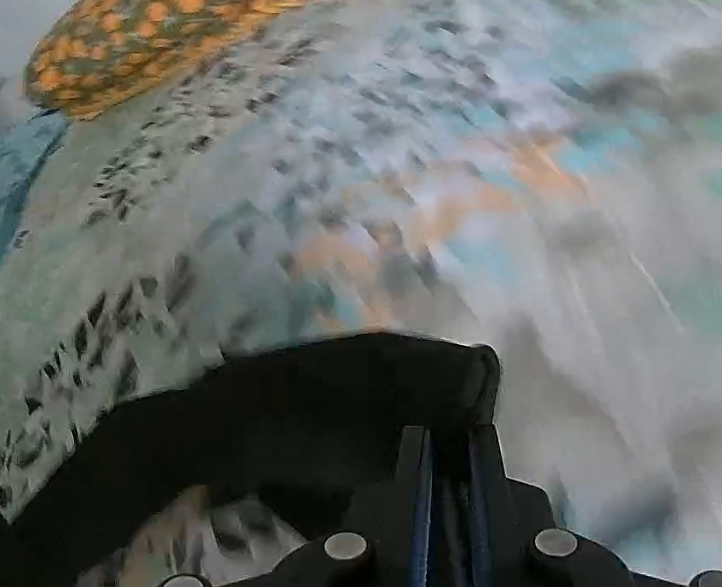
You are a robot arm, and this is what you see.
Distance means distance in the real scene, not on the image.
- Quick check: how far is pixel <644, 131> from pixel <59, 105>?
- 1.112 m
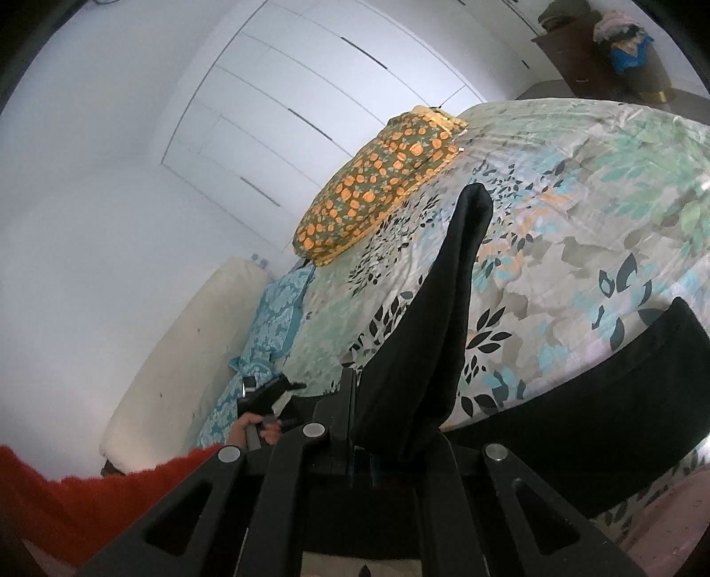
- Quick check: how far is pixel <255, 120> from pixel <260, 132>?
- 0.134 m
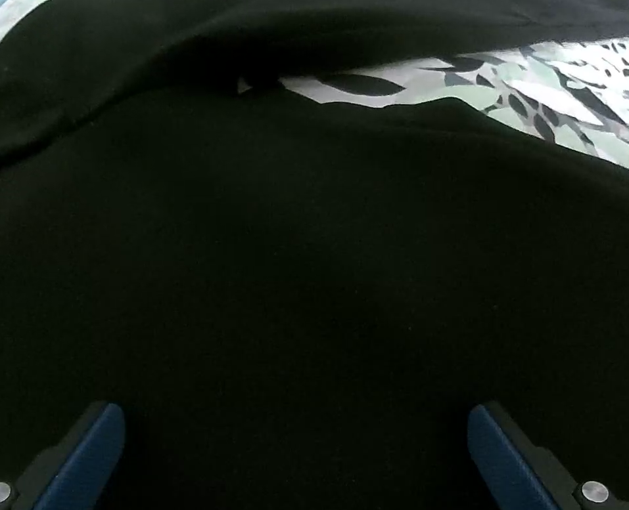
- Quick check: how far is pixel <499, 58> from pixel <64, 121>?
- 0.232 m
